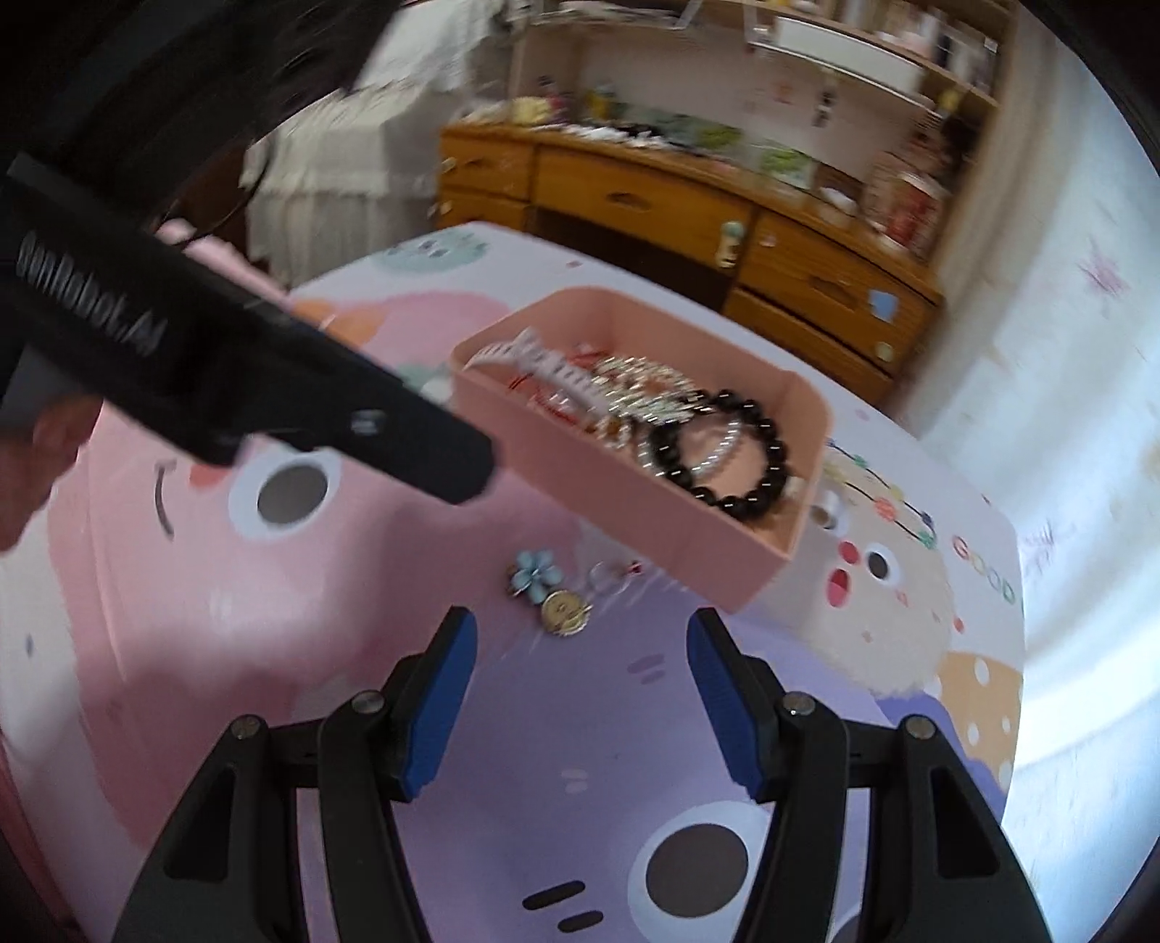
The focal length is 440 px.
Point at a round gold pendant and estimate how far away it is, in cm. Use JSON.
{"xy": [562, 614], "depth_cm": 16.9}
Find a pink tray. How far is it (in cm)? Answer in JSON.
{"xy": [723, 558], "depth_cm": 16.6}
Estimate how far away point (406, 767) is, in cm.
6.2
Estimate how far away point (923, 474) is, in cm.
27.3
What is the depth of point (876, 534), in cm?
22.6
